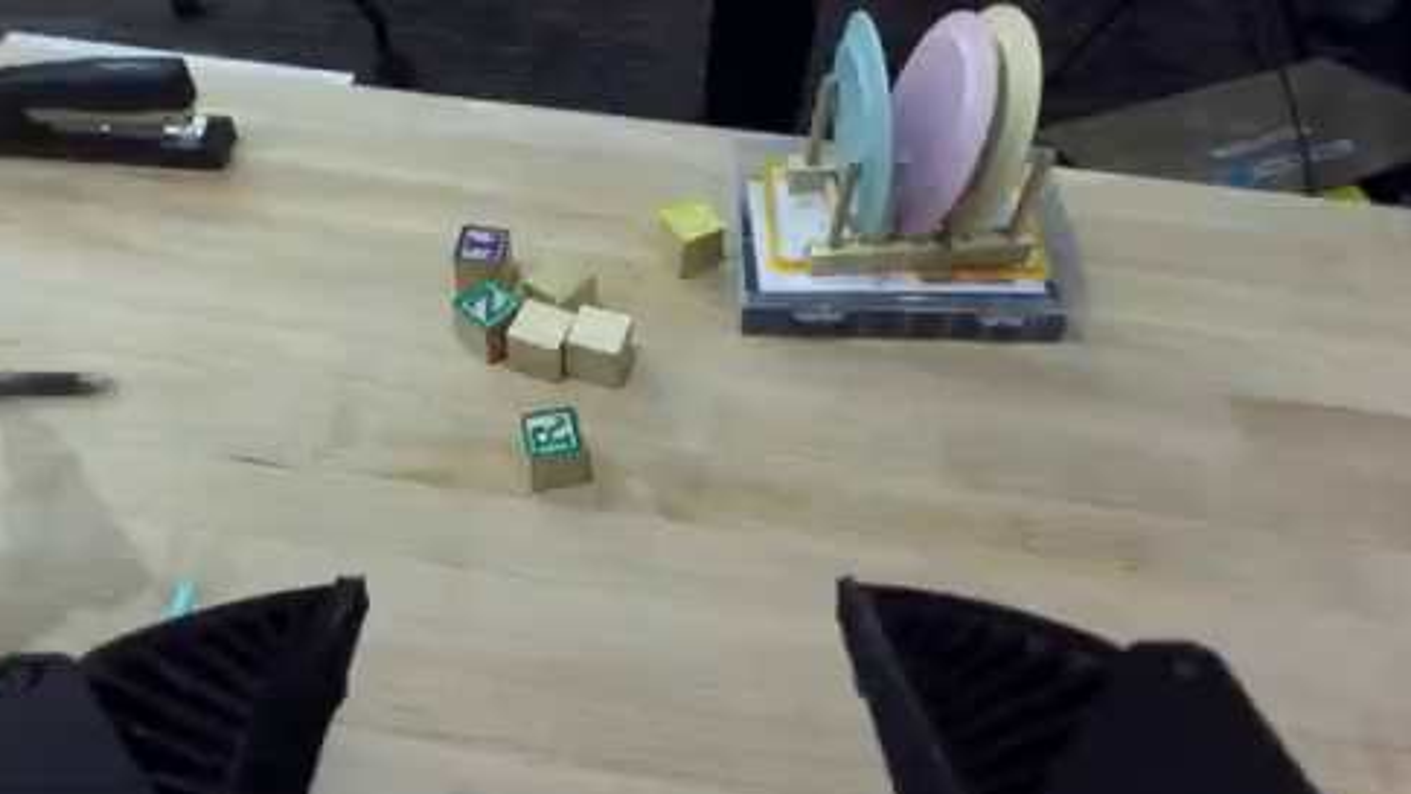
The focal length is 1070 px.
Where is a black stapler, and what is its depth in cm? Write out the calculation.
Position in the image: (91, 111)
Endpoints: (88, 59), (88, 161)
Apparent size = 161 − 59 = 102 px
Real size ≈ 6.3 cm
Depth = focal length × real size ÷ apparent size = 1070 × 6.3 ÷ 102 = 66.1 cm
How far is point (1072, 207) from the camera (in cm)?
67.8
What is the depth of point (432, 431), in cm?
57.9
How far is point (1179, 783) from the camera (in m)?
0.12
